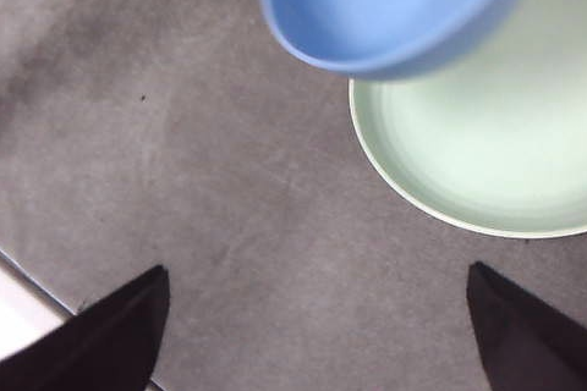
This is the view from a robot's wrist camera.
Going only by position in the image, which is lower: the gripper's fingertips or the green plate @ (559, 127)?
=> In the image, the gripper's fingertips appear lower than the green plate @ (559, 127).
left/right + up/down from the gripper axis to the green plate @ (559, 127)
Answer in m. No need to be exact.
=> It's 0.14 metres right and 0.03 metres down in the gripper's frame.
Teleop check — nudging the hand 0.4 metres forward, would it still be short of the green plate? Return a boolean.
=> false
